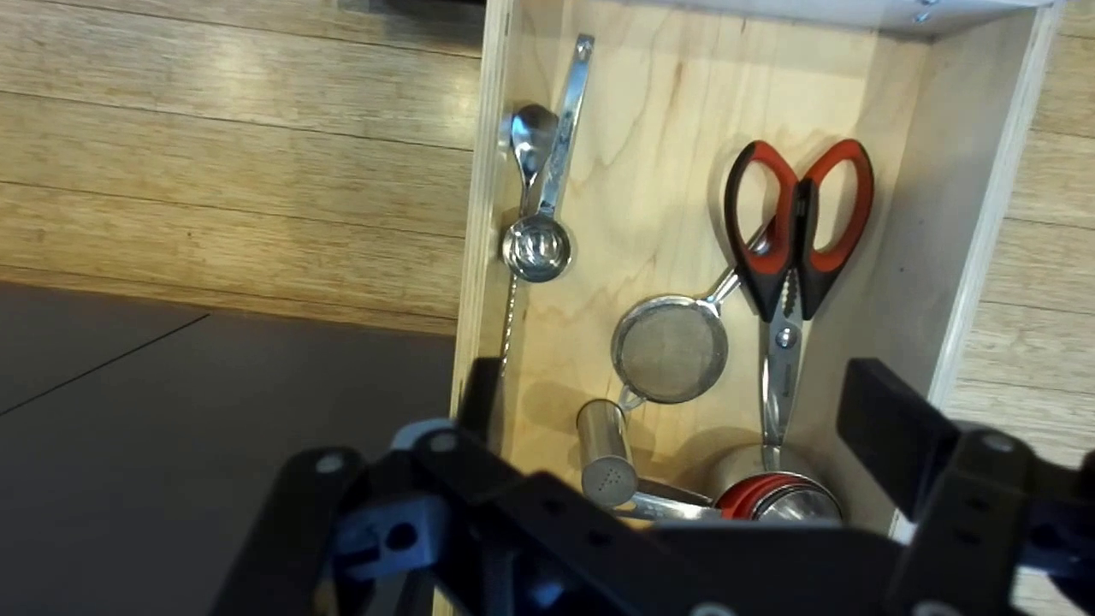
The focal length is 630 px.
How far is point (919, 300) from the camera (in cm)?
35.2
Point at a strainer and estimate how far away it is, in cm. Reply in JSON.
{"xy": [671, 345], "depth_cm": 41.3}
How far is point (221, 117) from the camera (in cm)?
98.7
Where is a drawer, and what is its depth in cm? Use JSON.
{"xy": [720, 74], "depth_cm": 37.5}
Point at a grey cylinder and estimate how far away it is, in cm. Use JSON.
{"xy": [610, 477], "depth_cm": 35.3}
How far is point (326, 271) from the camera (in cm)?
104.8
